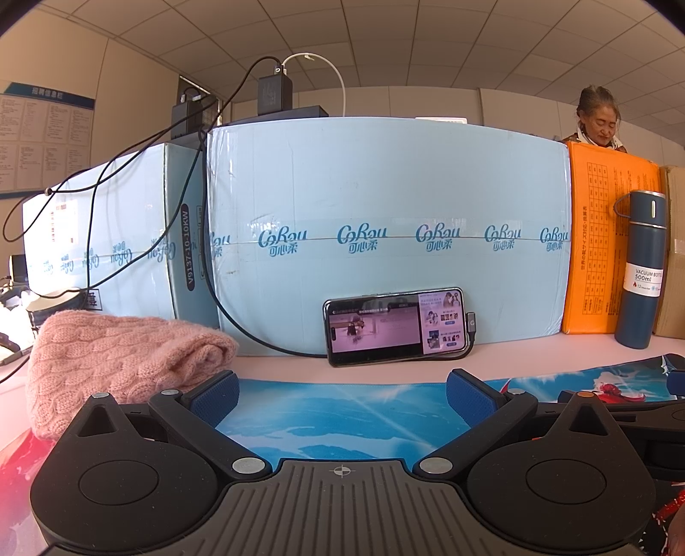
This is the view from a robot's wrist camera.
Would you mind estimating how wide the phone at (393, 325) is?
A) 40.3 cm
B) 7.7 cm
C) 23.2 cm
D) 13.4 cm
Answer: B)
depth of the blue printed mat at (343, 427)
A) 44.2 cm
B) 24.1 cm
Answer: B)
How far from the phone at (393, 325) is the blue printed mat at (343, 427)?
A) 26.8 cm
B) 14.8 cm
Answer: B)
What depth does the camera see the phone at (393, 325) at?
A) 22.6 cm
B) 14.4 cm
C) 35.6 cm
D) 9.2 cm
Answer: C)
